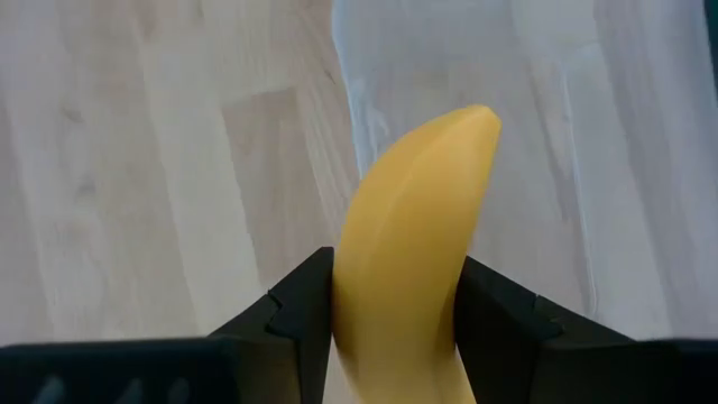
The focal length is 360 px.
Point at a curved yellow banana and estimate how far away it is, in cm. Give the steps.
Location: (412, 214)
Endpoints: (339, 246), (464, 258)
Size in pixels = sqrt((464 - 339)^2 + (258 - 246)^2) = 126 px
Real size: about 2.6 cm
Distance = focal length * real size / size in pixels = 360 * 2.6 / 126 = 7.4 cm
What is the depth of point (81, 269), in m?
0.225
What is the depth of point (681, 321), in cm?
20.3
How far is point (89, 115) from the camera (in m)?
0.226
